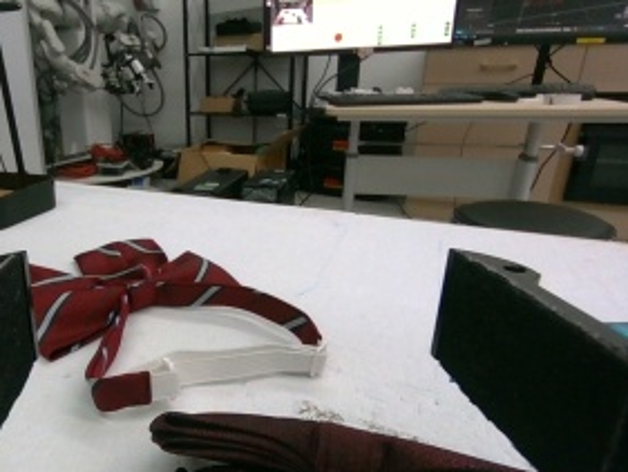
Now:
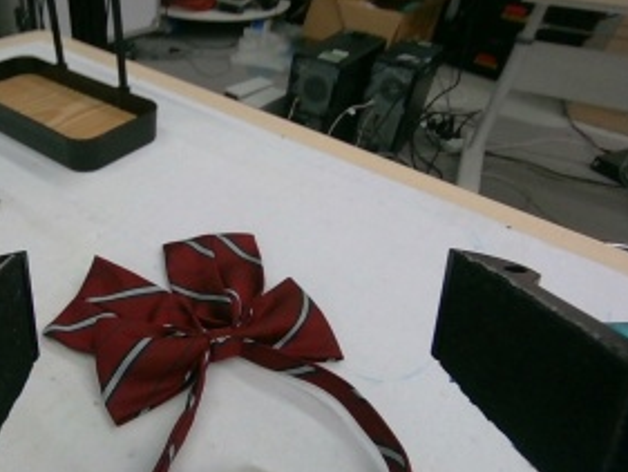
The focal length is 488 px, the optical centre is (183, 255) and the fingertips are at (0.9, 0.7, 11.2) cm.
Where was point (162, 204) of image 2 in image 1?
[69, 238]
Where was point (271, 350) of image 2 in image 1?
[181, 284]
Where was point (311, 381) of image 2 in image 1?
[221, 303]
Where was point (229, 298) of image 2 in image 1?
[138, 267]
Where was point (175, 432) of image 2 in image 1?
[105, 340]
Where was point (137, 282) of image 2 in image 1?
[57, 274]
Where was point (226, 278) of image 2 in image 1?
[134, 263]
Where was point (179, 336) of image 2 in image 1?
[98, 289]
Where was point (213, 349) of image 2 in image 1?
[130, 293]
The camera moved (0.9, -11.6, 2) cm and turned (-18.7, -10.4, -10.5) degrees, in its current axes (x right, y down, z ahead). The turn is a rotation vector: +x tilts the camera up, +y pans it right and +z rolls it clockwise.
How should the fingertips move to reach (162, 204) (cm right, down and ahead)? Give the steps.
Match in image 1: (69, 238)
Lens distortion: small
With the camera's turn undone = (69, 238) rotated by (18.7, 10.4, 10.5) degrees = (175, 60)
Shift in y = 60 - 204 = -144 px
Pixels from centre = 60 - 255 = -195 px
Depth = (focal length * move down - pixels from centre * move ahead) / shift = (488 * (-11.6) - (-195) * 2) / (-144) = (-5660.8 - (-390)) / (-144) = -5270.8 / (-144) = 36.6 cm
Right of the camera = (x - centre x) * depth / focal length = (162 - 183) * 36.6 / 488 = -1.6 cm
Down from the camera = (y - centre y) * depth / focal length = (204 - 255) * 36.6 / 488 = -3.8 cm
Offset = (right, down, depth) - fingertips = (-1.6, -3.8, 36.6) - (0.9, 0.7, 11.2) = (-2.5, -4.5, 25.4) cm
Between the fingers? no
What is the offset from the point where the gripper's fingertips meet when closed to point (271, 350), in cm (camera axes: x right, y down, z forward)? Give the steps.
Match in image 1: (181, 284)
Lens distortion: small
With the camera's turn undone = (181, 284) rotated by (18.7, 10.4, 10.5) degrees = (282, 129)
Shift in y = 129 - 350 = -221 px
Pixels from centre = 129 - 255 = -126 px
Depth = (focal length * move down - pixels from centre * move ahead) / shift = (488 * (-11.6) - (-126) * 2) / (-221) = (-5660.8 - (-252)) / (-221) = -5408.8 / (-221) = 24.5 cm
Right of the camera = (x - centre x) * depth / focal length = (271 - 183) * 24.5 / 488 = 4.4 cm
Down from the camera = (y - centre y) * depth / focal length = (350 - 255) * 24.5 / 488 = 4.8 cm
Offset = (right, down, depth) - fingertips = (4.4, 4.8, 24.5) - (0.9, 0.7, 11.2) = (3.5, 4.1, 13.3) cm
Between the fingers? no
